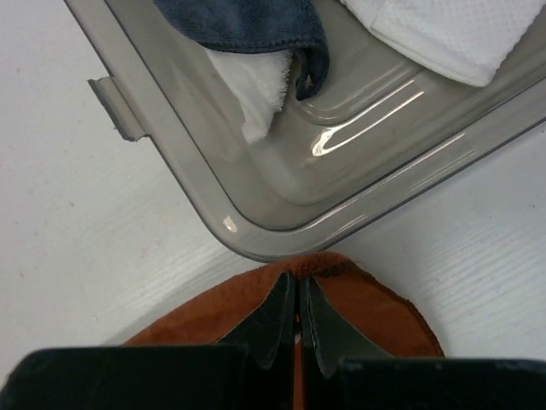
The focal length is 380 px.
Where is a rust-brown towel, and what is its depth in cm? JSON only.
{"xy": [385, 316], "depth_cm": 25.9}
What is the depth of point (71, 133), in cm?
29.2
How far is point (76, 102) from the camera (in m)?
0.287
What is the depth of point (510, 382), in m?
0.032
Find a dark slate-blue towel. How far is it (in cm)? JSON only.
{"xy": [234, 26], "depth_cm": 21.9}
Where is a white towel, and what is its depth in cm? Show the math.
Pixel: (256, 77)
Edge pixels: (247, 142), (248, 54)
Apparent size = √((248 − 247)² + (142 − 54)²) = 88 px
Real size ≈ 5.3 cm
Depth = focal length × real size ÷ apparent size = 380 × 5.3 ÷ 88 = 22.9 cm
